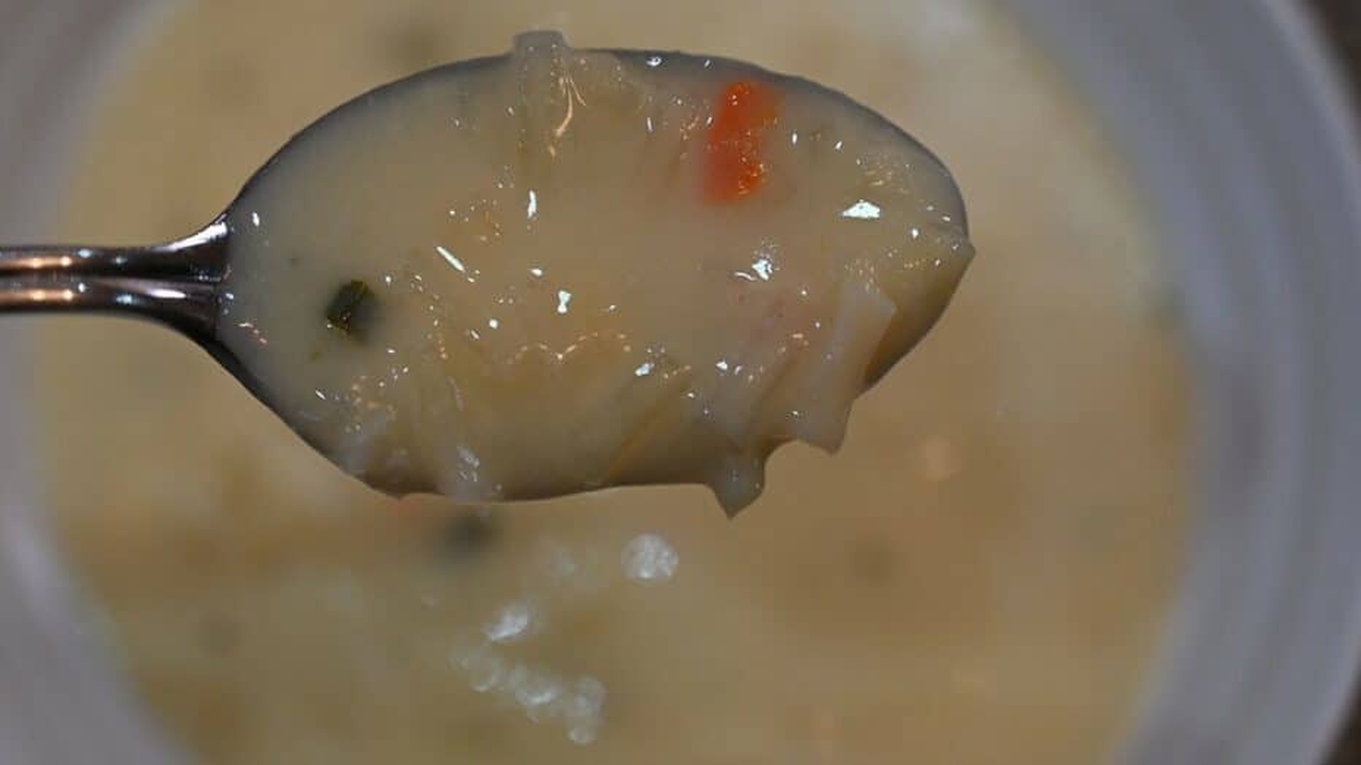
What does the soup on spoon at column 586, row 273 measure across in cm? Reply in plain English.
The estimated width of the soup on spoon at column 586, row 273 is 3.6 centimeters.

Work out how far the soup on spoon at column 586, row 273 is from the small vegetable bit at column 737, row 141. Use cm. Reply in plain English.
The estimated distance from the small vegetable bit at column 737, row 141 to the soup on spoon at column 586, row 273 is 1.7 centimeters.

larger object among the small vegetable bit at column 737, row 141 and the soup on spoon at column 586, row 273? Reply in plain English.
Between the soup on spoon at column 586, row 273 and the small vegetable bit at column 737, row 141, the bigger item is the soup on spoon.

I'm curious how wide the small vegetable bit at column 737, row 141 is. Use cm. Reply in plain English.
A gripper closing on the small vegetable bit at column 737, row 141 needs an opening of about 0.4 centimeters.

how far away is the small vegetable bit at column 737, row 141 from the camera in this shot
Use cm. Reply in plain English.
The distance between the camera and the small vegetable bit at column 737, row 141 comes out to 17.7 centimeters.

